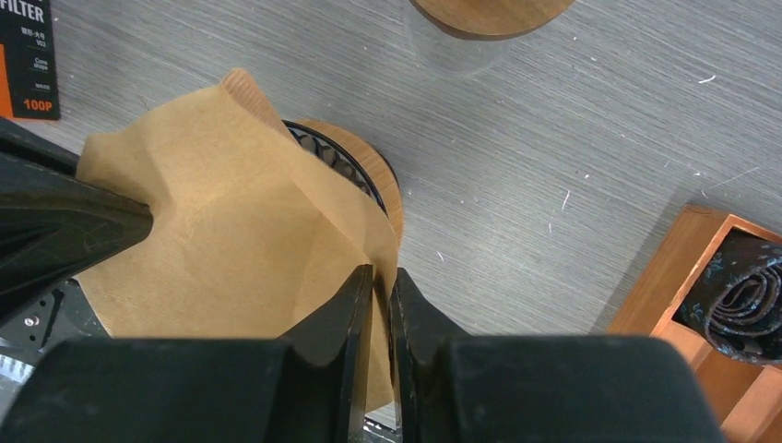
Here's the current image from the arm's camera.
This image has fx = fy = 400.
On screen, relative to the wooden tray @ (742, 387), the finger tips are higher.
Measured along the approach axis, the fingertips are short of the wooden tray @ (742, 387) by 1.9 cm.
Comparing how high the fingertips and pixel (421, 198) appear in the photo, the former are lower.
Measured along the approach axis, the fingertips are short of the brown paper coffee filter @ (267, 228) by 0.8 cm.
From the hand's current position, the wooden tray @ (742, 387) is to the right.
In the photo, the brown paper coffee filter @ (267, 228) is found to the left of the gripper.
